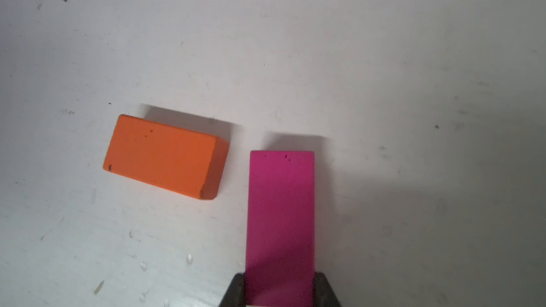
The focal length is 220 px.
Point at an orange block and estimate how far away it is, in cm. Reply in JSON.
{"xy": [165, 157], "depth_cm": 10.7}
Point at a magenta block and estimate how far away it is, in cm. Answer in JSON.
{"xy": [281, 224], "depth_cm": 9.1}
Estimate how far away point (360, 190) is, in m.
0.104
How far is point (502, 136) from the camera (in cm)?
9.6
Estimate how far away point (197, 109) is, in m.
0.124
